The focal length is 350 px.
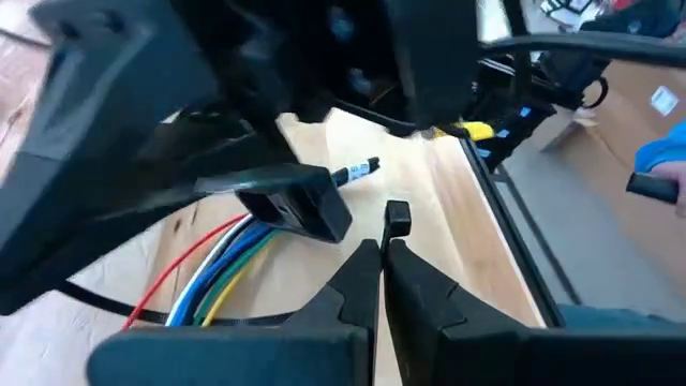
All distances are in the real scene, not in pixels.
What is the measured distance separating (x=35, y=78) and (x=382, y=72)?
21.5 cm

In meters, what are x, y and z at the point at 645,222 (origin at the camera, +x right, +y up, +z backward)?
(1.820, -0.164, -2.080)

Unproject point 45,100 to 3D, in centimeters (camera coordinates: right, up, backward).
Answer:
(-8.5, 2.7, -9.7)

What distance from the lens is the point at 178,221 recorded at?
7.01 inches

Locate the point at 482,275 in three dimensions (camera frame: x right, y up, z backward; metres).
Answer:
(0.093, -0.054, -0.235)

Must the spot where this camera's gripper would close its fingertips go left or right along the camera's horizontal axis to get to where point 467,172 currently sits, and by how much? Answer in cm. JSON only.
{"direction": "right", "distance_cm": 9.9}

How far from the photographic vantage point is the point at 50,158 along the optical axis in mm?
89

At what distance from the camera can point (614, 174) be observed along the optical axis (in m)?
2.25

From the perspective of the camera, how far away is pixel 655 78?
7.367 feet

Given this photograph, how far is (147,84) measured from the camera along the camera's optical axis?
92mm

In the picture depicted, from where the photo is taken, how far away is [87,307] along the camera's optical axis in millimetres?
140

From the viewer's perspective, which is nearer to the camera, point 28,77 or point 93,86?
point 93,86

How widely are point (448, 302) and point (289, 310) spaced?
120mm

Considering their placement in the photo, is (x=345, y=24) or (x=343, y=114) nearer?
(x=345, y=24)

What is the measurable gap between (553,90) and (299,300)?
1.620 feet

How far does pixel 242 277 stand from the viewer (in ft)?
0.56

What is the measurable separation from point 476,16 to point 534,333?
0.09 meters

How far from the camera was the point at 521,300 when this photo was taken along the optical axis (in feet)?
0.77

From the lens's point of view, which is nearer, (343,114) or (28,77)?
(28,77)

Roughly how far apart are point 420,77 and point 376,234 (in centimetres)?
13.8

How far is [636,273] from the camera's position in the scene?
6.271 ft

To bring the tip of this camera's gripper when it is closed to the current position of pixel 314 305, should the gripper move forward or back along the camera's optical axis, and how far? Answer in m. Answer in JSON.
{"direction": "back", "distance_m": 0.044}

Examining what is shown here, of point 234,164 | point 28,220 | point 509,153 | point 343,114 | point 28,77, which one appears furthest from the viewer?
point 509,153

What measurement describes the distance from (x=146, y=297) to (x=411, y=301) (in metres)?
0.13

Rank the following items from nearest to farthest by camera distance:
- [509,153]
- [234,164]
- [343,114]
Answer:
1. [234,164]
2. [343,114]
3. [509,153]

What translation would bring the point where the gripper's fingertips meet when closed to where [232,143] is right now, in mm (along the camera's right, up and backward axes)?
(-48, 37, -6)

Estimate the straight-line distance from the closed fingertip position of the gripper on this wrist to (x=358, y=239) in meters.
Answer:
0.10
